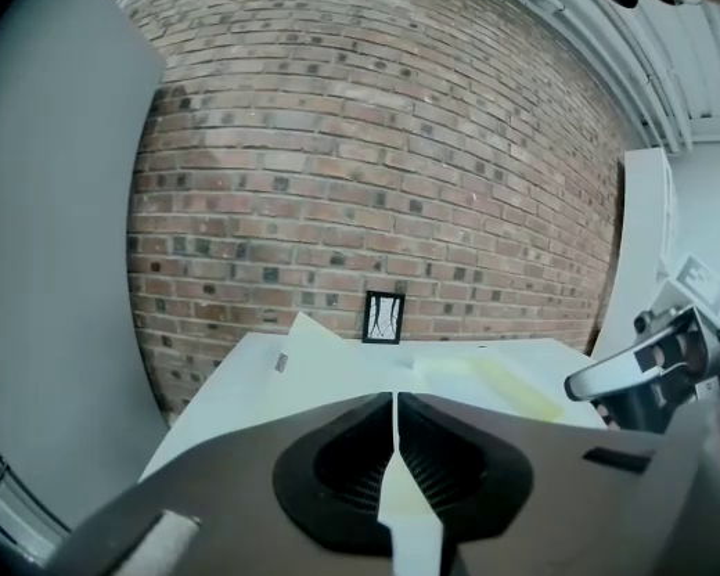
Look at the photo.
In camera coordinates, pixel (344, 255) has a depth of 22.3 inches.
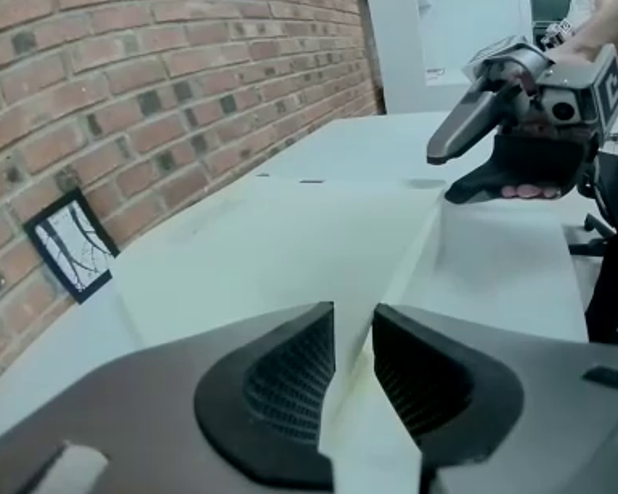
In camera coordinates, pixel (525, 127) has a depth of 5.7 inches.
